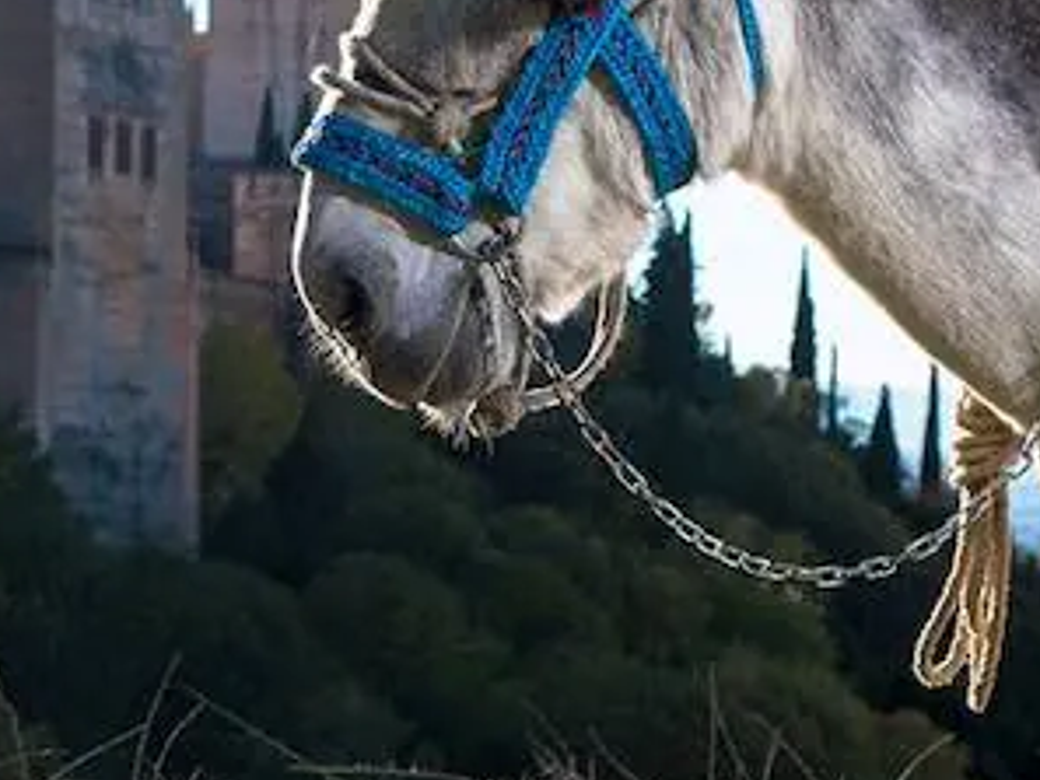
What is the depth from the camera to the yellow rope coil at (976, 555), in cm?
356.6
